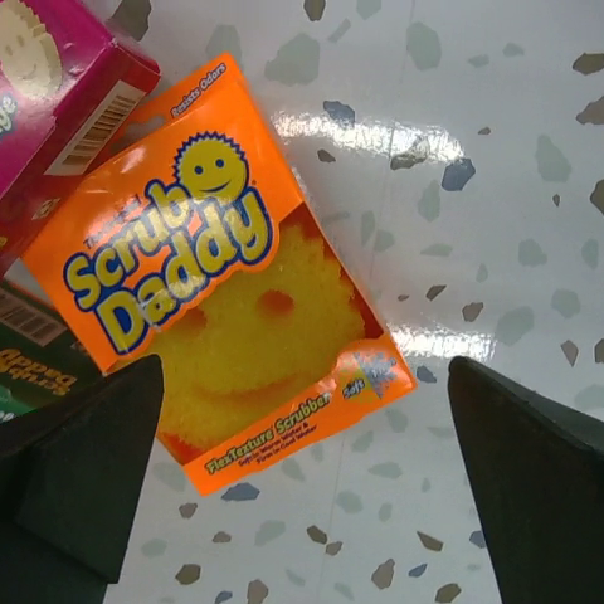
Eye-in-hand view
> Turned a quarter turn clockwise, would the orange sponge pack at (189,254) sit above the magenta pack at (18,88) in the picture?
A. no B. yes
A.
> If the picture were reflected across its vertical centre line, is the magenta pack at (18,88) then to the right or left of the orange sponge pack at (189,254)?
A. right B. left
A.
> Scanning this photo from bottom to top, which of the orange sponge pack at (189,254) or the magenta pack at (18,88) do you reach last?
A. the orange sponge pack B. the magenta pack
B.
